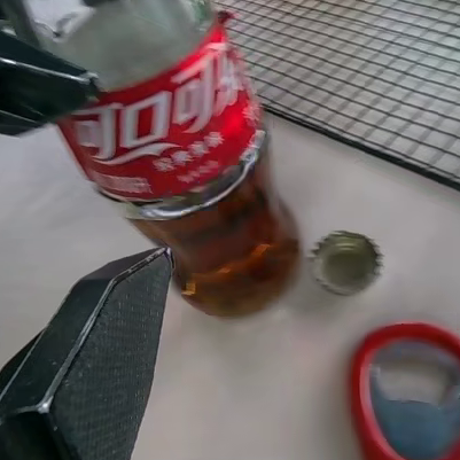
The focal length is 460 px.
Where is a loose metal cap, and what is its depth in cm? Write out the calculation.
Location: (344, 260)
Endpoints: (312, 263), (381, 263)
Apparent span = 381 - 312 = 69 px
Real span ~ 2.7 cm
Depth = focal length * real span / apparent span = 460 * 2.7 / 69 = 18.0 cm
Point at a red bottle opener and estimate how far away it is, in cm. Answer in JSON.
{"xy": [419, 410], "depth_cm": 14.4}
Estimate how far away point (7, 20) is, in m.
0.106
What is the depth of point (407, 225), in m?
0.190
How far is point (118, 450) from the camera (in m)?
0.070
